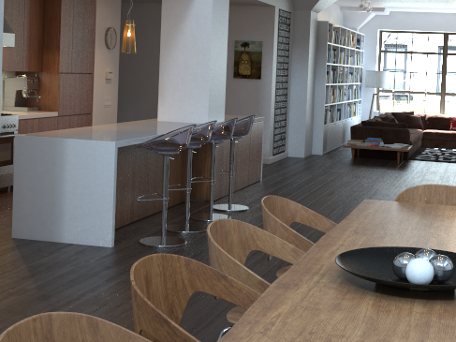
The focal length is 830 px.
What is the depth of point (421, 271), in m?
2.881
